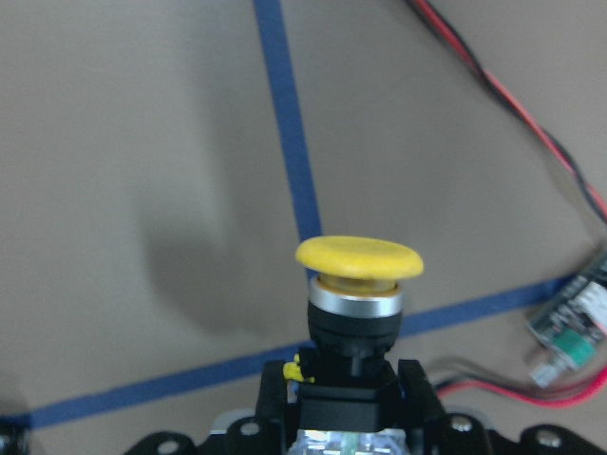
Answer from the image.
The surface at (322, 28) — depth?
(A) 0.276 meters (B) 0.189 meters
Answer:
(B) 0.189 meters
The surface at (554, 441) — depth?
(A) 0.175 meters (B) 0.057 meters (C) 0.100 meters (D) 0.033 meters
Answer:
(C) 0.100 meters
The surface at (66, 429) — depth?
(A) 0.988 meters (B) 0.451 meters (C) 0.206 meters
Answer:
(C) 0.206 meters
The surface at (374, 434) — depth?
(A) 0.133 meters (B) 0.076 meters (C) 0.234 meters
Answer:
(A) 0.133 meters
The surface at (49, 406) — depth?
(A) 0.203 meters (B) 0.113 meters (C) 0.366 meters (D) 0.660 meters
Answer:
(A) 0.203 meters
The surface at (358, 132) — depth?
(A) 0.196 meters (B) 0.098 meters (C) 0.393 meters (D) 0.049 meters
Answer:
(A) 0.196 meters
